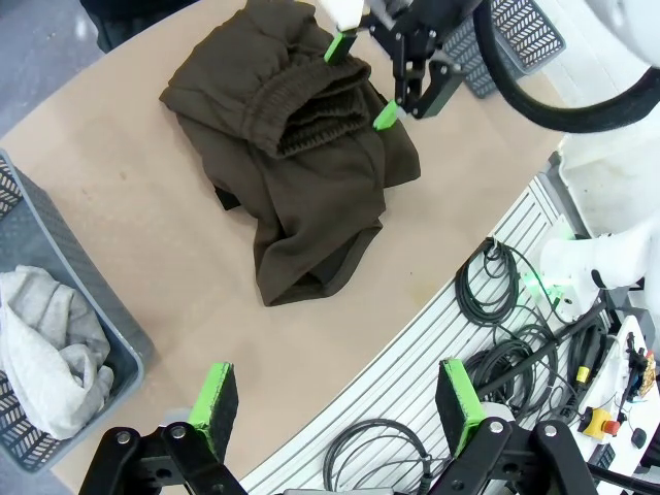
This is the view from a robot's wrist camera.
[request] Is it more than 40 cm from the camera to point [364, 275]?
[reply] yes
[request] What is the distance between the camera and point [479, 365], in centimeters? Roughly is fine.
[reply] 69 cm
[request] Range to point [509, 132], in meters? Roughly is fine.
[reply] 0.62 m
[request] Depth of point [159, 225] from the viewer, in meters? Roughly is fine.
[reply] 0.44 m
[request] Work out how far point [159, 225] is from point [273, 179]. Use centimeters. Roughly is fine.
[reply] 17 cm
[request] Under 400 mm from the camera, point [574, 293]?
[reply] no
